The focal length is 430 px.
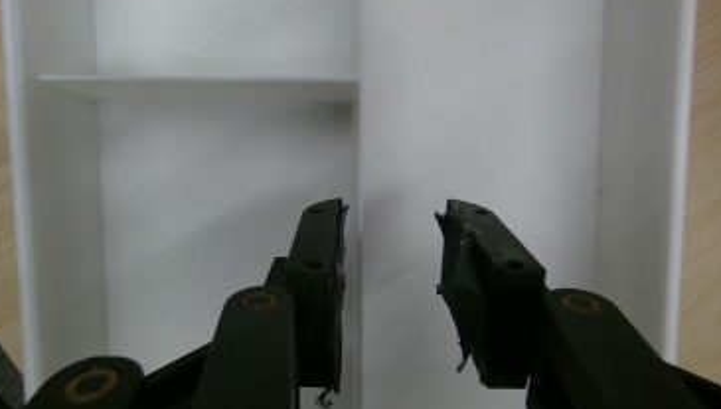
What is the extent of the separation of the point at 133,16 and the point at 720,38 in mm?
177

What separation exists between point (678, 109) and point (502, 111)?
4.4cm

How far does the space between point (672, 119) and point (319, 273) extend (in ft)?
0.317

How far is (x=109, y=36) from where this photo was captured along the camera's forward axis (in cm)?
12.4

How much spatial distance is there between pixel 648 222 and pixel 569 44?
5.8cm

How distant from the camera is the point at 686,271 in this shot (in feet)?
0.451

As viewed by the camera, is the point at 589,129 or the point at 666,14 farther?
the point at 589,129

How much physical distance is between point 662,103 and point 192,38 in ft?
0.422

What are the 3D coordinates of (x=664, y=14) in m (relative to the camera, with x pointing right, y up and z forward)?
(0.077, 0.048, 0.110)

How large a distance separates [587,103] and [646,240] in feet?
0.147

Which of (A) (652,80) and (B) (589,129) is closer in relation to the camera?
(A) (652,80)

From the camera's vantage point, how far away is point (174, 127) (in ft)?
0.412

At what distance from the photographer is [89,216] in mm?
119

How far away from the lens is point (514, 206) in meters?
0.133

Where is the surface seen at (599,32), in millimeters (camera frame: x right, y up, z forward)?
(73, 52, 132)

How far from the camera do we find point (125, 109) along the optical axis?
0.124 m

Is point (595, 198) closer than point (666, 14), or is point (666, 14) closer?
point (666, 14)

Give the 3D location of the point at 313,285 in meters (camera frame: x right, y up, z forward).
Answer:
(-0.008, -0.013, 0.071)

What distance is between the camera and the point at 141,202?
0.126m

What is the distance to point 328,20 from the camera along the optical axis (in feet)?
0.416

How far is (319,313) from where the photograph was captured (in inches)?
2.80
